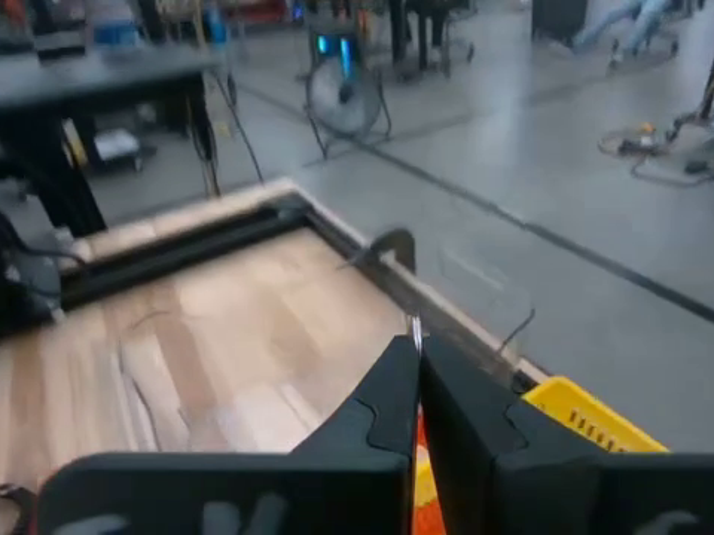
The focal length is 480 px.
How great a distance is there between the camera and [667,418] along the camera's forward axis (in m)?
1.27

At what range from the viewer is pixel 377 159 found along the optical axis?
2.98m

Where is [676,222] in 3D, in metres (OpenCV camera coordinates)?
(1.421, -0.202, 2.096)

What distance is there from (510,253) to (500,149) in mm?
1176

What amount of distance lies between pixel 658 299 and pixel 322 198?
1628mm

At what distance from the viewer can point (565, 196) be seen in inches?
93.67

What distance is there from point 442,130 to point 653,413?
2.44 m

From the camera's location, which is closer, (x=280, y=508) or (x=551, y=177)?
(x=280, y=508)

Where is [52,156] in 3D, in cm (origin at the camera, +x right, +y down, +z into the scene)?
(-60.4, -22.0, 98.3)

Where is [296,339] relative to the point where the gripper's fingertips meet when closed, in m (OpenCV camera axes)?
(-0.072, 0.049, 0.358)

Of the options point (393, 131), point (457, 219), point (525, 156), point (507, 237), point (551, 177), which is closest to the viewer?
point (507, 237)

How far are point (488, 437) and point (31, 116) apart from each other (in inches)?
43.10

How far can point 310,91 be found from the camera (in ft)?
10.74

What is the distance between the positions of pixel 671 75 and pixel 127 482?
187.90 inches

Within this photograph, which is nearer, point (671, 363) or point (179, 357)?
point (179, 357)

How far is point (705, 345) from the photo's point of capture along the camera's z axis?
4.853 feet

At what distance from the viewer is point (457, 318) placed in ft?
1.44

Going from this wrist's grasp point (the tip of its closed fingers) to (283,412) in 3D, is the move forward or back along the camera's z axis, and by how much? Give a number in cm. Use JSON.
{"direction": "forward", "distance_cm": 28.4}

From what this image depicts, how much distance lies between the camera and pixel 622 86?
3720 mm

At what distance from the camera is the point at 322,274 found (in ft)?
1.82

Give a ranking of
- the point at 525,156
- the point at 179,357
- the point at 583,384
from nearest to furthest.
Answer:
the point at 179,357
the point at 583,384
the point at 525,156

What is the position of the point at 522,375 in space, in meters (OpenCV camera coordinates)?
(0.132, 0.085, 0.378)

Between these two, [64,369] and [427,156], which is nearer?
[64,369]

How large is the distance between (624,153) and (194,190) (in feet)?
8.00

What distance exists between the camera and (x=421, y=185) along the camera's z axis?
2.62 meters

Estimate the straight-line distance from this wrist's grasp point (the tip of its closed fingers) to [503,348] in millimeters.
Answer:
310

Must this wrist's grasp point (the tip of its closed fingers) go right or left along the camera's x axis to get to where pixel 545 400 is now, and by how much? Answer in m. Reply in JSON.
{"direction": "right", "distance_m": 0.112}
